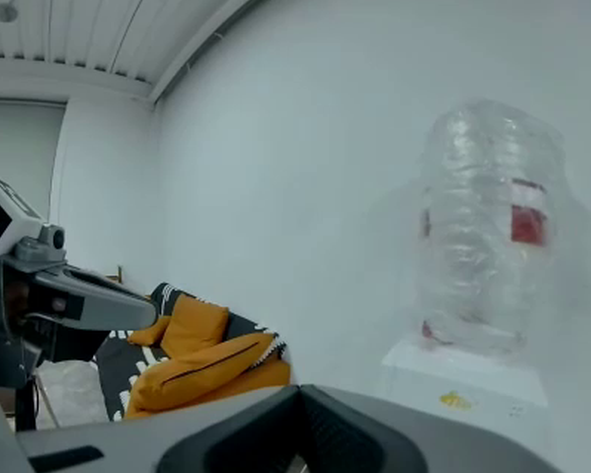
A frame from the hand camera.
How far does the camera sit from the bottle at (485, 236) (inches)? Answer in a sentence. The estimated depth of the bottle at (485, 236) from the camera is 11.7 inches.
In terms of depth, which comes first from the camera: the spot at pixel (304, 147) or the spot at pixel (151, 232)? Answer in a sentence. For the spot at pixel (304, 147) versus the spot at pixel (151, 232), closer to the camera is the spot at pixel (304, 147).
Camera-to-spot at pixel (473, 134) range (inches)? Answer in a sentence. The z-distance from the camera to the spot at pixel (473, 134) is 12.9 inches.
